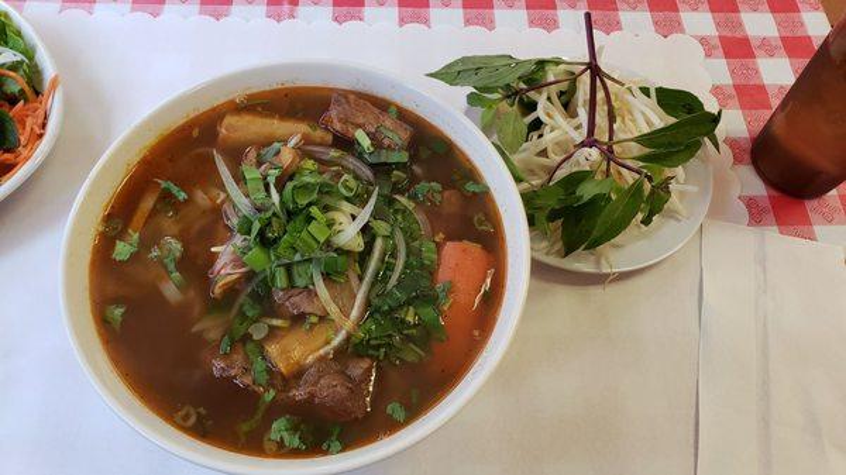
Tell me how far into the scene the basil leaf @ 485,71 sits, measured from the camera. From the viewpoint of this photo, the basil leaf @ 485,71 is 50.8cm away.
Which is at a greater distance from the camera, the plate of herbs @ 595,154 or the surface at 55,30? Of the plate of herbs @ 595,154 and the surface at 55,30, the camera is farther from the surface at 55,30.
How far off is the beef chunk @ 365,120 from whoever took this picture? From the look of it, the beef chunk @ 365,120 is 48.2cm from the camera.
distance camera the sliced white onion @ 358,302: The distance between the lens and the sliced white onion @ 358,302 is 44.9cm.
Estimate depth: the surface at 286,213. The distance between the lens and the surface at 286,213 is 44.8cm.
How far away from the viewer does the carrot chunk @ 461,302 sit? Looking through the camera, the carrot chunk @ 461,302 is about 45.7cm away.
